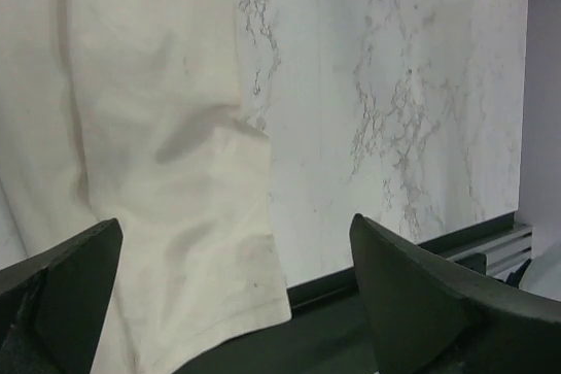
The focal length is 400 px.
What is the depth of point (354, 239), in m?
0.14
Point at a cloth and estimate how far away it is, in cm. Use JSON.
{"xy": [98, 27], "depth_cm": 28.7}
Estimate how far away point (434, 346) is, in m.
0.09
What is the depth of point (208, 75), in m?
0.34
